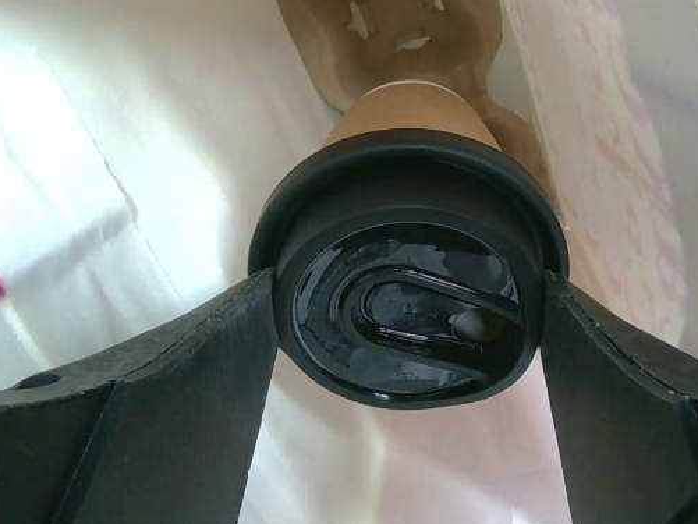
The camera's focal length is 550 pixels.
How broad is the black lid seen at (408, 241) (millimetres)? Looks like 76 millimetres.
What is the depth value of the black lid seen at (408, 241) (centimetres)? Around 13.3 centimetres.
